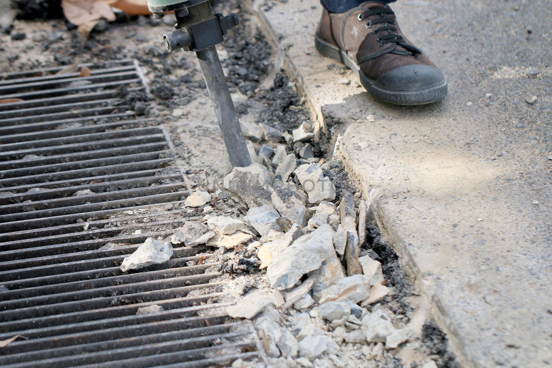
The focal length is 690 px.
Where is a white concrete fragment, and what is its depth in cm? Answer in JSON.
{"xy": [301, 258], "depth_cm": 84.8}
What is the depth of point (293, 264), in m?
0.846
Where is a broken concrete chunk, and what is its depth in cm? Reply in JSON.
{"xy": [350, 234], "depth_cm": 88.6}
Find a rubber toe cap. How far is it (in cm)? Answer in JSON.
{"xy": [412, 79], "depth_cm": 102.8}
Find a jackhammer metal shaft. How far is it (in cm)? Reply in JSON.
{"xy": [224, 106], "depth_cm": 100.7}
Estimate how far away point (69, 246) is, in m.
0.936
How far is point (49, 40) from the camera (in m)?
1.422
